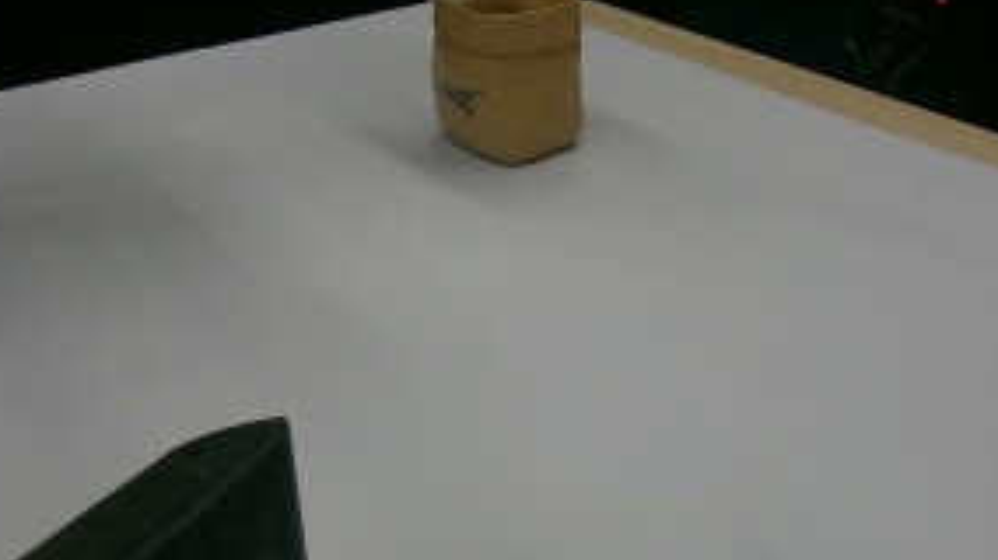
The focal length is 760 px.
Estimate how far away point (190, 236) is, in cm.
35.0
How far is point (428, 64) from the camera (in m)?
0.520
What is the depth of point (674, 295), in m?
0.317
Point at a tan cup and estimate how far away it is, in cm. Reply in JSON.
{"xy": [506, 68], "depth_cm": 36.9}
